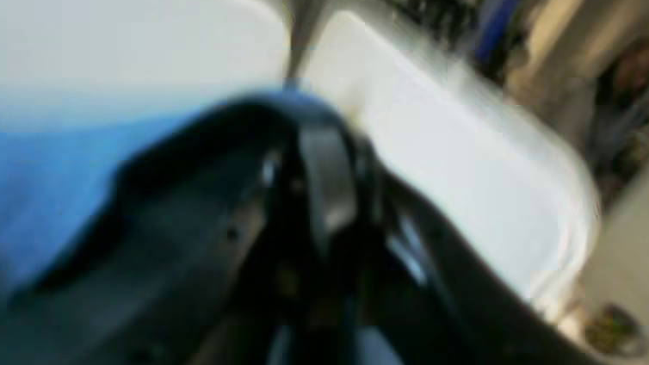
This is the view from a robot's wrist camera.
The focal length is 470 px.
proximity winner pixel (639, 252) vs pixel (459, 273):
Pixel (459, 273)
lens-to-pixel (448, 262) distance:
7.4 centimeters
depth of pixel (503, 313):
6.4 centimeters
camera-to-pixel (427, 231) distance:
8.1 centimeters
